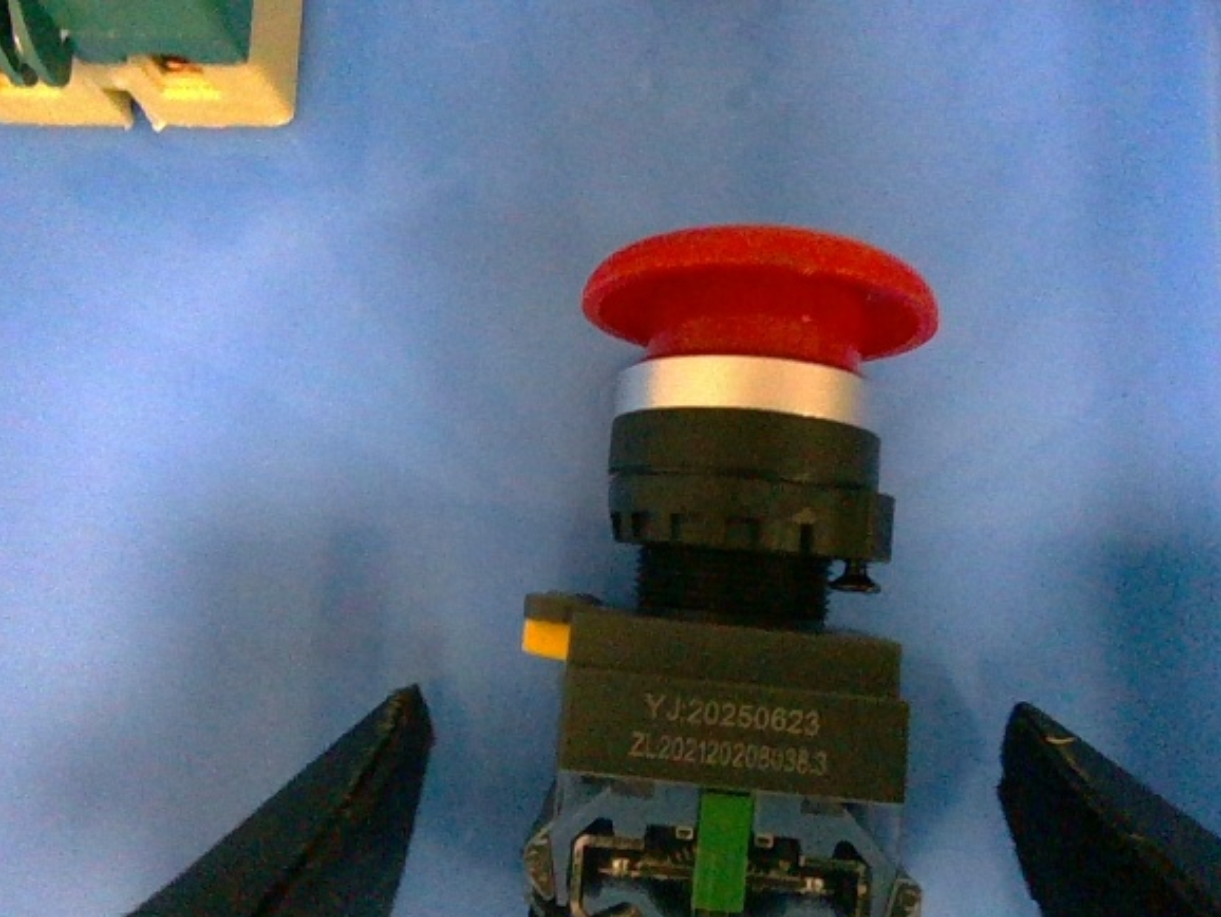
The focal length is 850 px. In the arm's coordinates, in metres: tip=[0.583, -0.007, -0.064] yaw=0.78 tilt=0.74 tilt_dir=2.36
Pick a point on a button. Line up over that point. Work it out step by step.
Button: pixel (742, 634)
Going straight down, the gripper lands at: (698, 697)
Offset right in the picture: about 0.001 m
Offset up in the picture: about 0.006 m
Picture right, in the arm's axes = (cos(yaw), sin(yaw)) = (cos(0.78), sin(0.78)) = (0.711, 0.703)
Picture up, in the arm's axes = (-sin(yaw), cos(yaw)) = (-0.703, 0.711)
Move = offset right * picture right + offset up * picture up = 0.001 * (0.711, 0.703) + 0.006 * (-0.703, 0.711) = (-0.004, 0.005) m
New position = tip + move = (0.583, -0.007) + (-0.004, 0.005) = (0.579, -0.002) m
Distance to move = sqrt((-0.004)^2 + 0.005^2) = 0.006 m
Lined up already (within 0.02 m)? 0.006 < 0.02, so yes
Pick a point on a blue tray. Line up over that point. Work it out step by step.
Blue tray: pixel (267, 423)
Going straight down, the gripper lands at: (698, 697)
Offset right in the picture: about -0.057 m
Offset up in the picture: about 0.036 m
Picture right, in the arm's axes = (cos(yaw), sin(yaw)) = (cos(0.78), sin(0.78)) = (0.711, 0.703)
Picture up, in the arm's axes = (-sin(yaw), cos(yaw)) = (-0.703, 0.711)
Move = offset right * picture right + offset up * picture up = -0.057 * (0.711, 0.703) + 0.036 * (-0.703, 0.711) = (-0.066, -0.014) m
New position = tip + move = (0.583, -0.007) + (-0.066, -0.014) = (0.517, -0.021) m
Distance to move = sqrt((-0.066)^2 + (-0.014)^2) = 0.067 m
Lined up already (within 0.02 m)? 0.067 >= 0.02, so no
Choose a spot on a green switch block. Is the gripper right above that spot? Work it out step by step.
Green switch block: pixel (129, 45)
Going straight down, the gripper lands at: (698, 697)
Offset right in the picture: about -0.070 m
Offset up in the picture: about 0.075 m
Picture right, in the arm's axes = (cos(yaw), sin(yaw)) = (cos(0.78), sin(0.78)) = (0.711, 0.703)
Picture up, in the arm's axes = (-sin(yaw), cos(yaw)) = (-0.703, 0.711)
Move = offset right * picture right + offset up * picture up = -0.070 * (0.711, 0.703) + 0.075 * (-0.703, 0.711) = (-0.102, 0.004) m
New position = tip + move = (0.583, -0.007) + (-0.102, 0.004) = (0.481, -0.003) m
Distance to move = sqrt((-0.102)^2 + 0.004^2) = 0.102 m
Lined up (within 0.02 m)? 0.102 >= 0.02, so no
